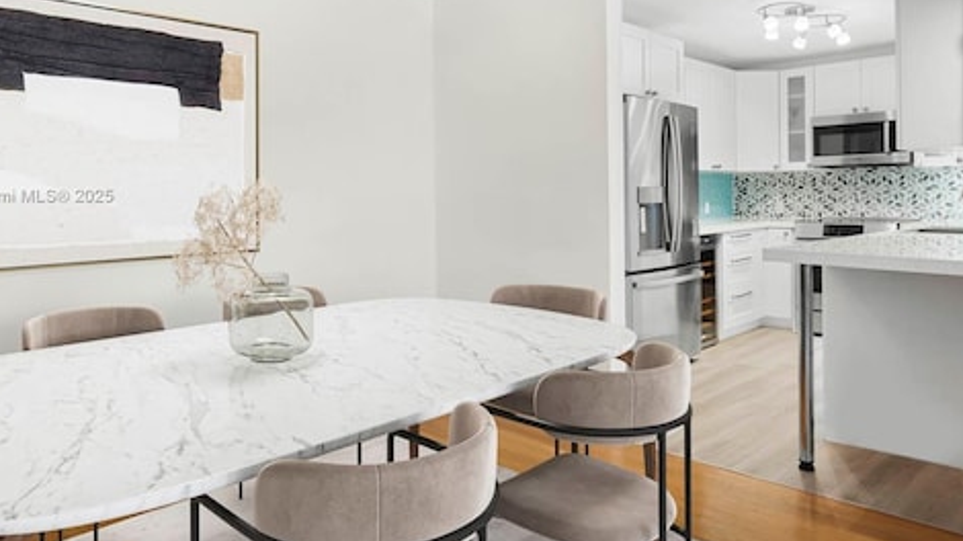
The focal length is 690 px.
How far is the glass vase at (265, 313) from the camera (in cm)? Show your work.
Endpoints: (226, 318), (314, 318)
True size ≈ 22.5 cm
Apparent size = 314 − 226 = 88 px
Depth = focal length × true size ÷ apparent size = 690 × 22.5 ÷ 88 = 176.4 cm
